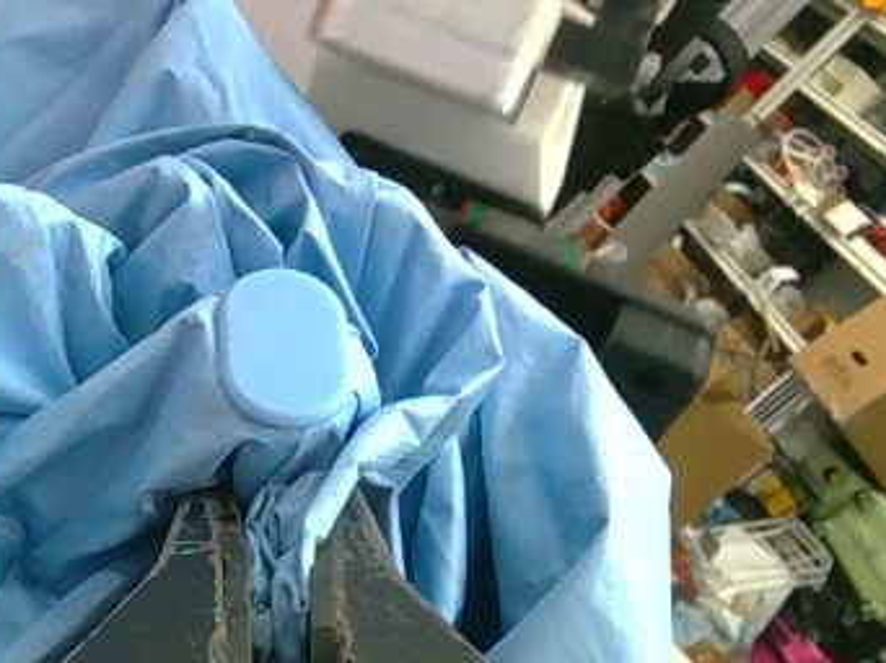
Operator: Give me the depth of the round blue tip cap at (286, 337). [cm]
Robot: The round blue tip cap at (286, 337) sits about 12.4 cm away.
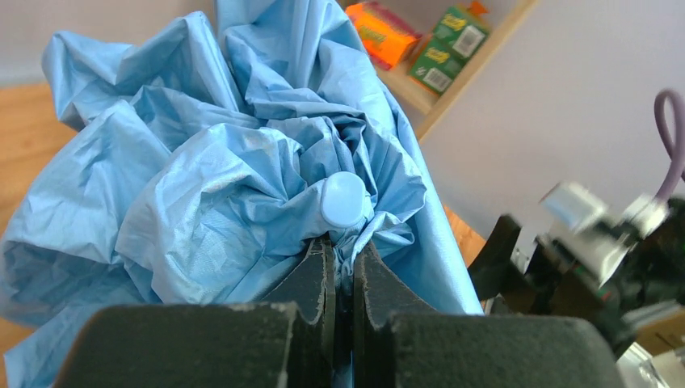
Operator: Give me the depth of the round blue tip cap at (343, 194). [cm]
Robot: The round blue tip cap at (343, 194) sits about 12.3 cm away.
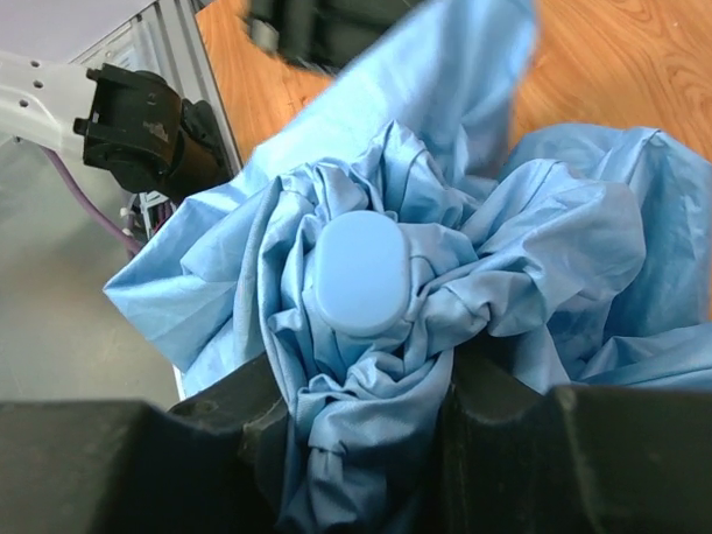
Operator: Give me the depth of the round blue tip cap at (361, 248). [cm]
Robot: The round blue tip cap at (361, 248) sits about 9.6 cm away.
